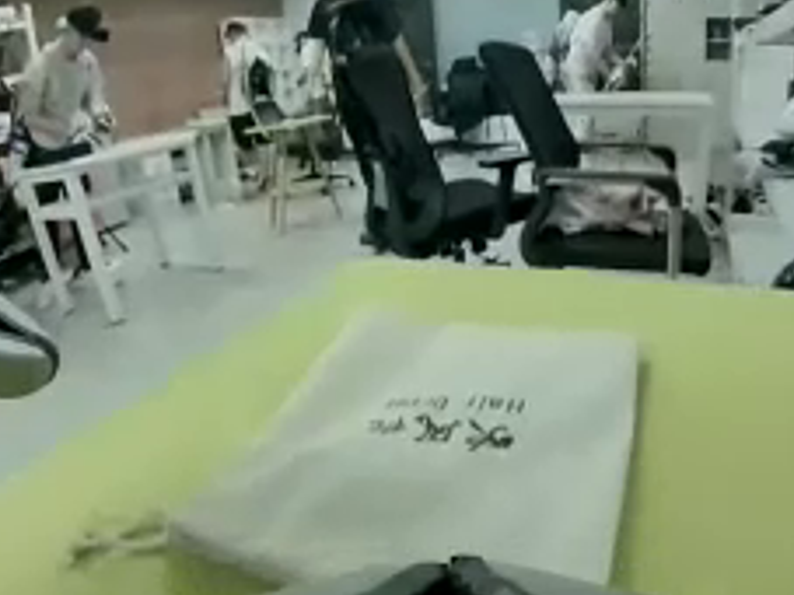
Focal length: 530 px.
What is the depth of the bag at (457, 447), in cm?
35.2
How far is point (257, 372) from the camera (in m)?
0.47
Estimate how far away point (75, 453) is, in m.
0.36
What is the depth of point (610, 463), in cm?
30.7
